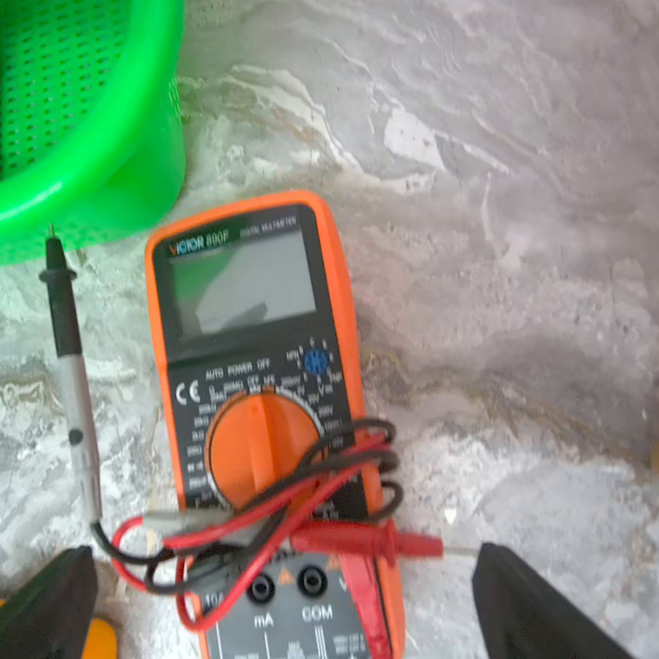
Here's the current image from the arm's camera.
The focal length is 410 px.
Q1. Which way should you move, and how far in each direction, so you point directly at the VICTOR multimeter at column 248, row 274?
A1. 0.017 metres to the left, 0.037 metres up

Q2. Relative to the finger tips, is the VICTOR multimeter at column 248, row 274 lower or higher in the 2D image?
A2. higher

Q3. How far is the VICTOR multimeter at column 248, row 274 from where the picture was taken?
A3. around 0.160 metres

